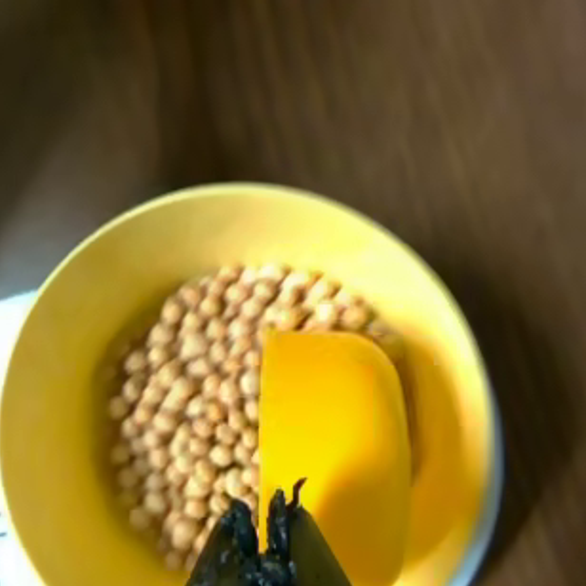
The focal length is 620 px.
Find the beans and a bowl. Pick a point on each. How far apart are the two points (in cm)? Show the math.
Beans: at (196, 383), depth: about 18.4 cm
Bowl: at (71, 324), depth: about 17.0 cm
Gap in the image plane: about 3.8 cm
Depth gap = 18.4 - 17.0 = 1.4 cm
Straight-line distance = sqrt(gap in the image plane^2 + depth gap^2) = sqrt(3.8^2 + 1.4^2) = 4.0 cm
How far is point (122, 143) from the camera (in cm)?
24.3
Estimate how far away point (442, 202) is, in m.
0.229
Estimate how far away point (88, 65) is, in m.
0.246
